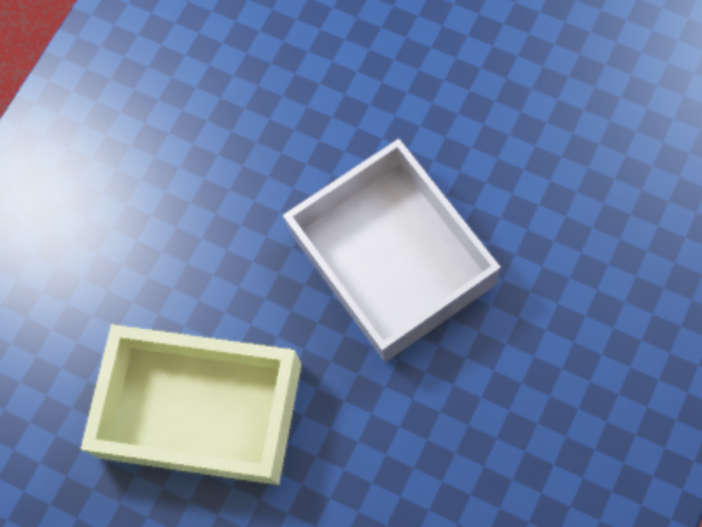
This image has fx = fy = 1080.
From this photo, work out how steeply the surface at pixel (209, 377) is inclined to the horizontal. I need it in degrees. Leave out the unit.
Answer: 0
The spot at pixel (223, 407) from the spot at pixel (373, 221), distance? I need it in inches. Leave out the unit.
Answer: 5.9
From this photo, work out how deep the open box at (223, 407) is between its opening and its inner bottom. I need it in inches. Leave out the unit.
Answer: 1.0
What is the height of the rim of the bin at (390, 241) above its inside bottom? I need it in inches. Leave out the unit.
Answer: 1.1
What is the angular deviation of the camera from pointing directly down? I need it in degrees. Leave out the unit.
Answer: 20
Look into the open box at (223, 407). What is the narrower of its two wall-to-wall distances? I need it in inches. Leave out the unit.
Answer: 2.4
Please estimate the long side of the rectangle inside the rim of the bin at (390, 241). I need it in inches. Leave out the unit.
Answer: 3.9
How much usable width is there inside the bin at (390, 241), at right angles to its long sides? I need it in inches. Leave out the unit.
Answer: 3.1
